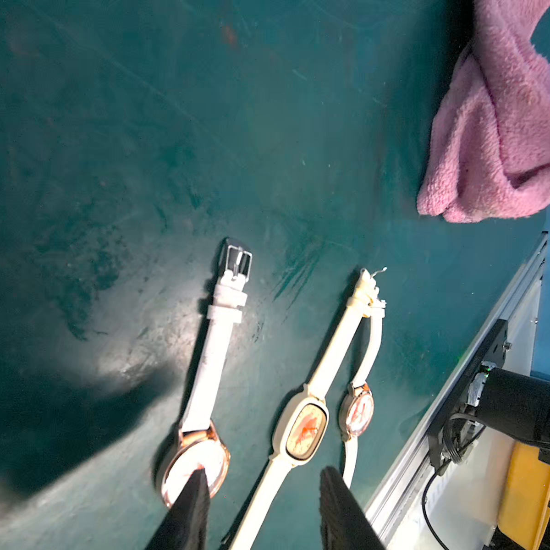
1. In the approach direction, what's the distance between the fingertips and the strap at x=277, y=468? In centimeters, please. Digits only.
4.4
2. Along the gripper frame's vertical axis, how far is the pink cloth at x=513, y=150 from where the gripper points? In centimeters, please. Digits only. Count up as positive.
8.0
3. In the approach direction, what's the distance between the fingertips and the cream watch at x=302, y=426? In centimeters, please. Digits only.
5.4
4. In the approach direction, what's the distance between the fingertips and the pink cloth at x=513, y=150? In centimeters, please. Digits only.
13.6
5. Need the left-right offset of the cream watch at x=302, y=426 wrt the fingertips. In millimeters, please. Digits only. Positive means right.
20
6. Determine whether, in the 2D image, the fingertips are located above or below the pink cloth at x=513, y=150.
below
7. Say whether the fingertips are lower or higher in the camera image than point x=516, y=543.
higher
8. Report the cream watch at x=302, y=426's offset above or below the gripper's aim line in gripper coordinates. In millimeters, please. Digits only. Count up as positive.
-41
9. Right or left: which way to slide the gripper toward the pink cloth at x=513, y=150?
right
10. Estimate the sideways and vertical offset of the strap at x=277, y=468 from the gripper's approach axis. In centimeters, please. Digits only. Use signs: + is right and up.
(0.7, -5.8)
